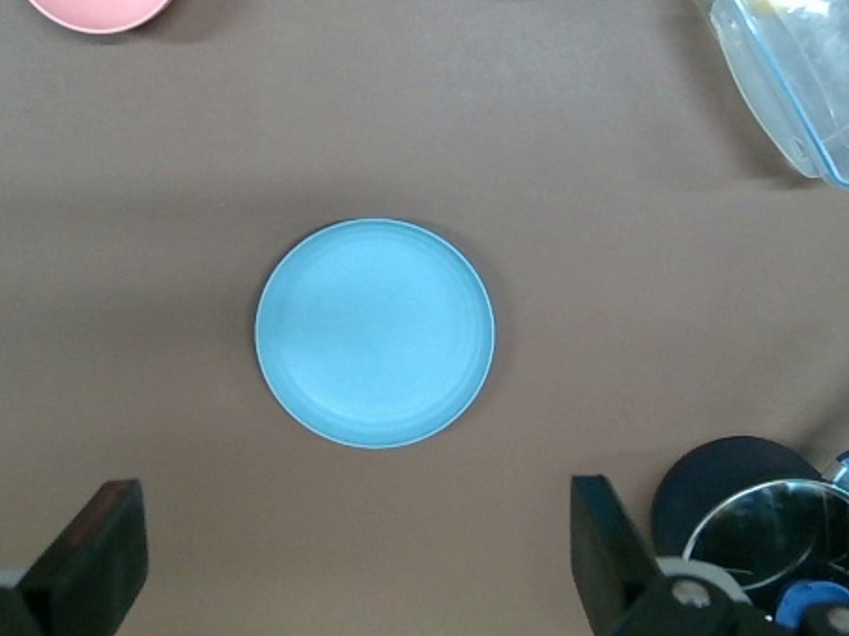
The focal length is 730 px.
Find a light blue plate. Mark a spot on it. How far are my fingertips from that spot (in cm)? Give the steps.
Where the fingertips would meet: at (361, 487), depth ≈ 16.4 cm
Light blue plate: at (373, 324), depth ≈ 62.0 cm
Forward = object depth - fingertip depth = 62.0 - 16.4 = 45.6 cm
Right of the fingertips ≈ -2.0 cm
Down from the fingertips ≈ 2.6 cm
Distance = sqrt(forward^2 + right^2 + down^2) = sqrt(45.6^2 + (-2.0)^2 + 2.6^2) = 45.7 cm
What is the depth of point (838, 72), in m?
0.541
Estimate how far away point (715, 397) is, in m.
0.631
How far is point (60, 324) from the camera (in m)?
0.625
